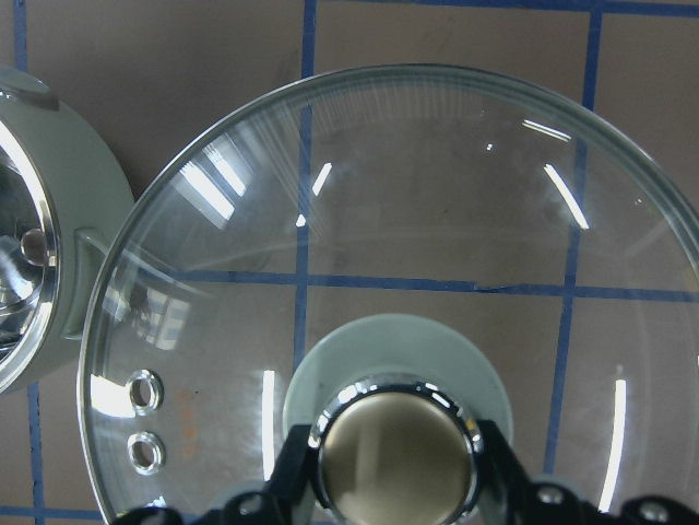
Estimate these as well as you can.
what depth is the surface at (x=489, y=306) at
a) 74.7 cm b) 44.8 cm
b
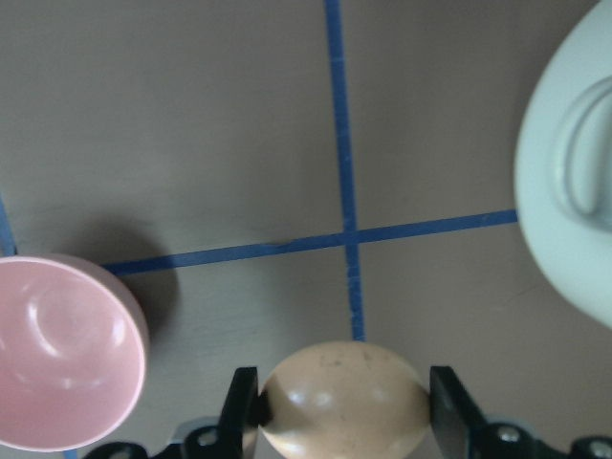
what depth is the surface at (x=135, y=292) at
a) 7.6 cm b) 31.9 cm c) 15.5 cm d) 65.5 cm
b
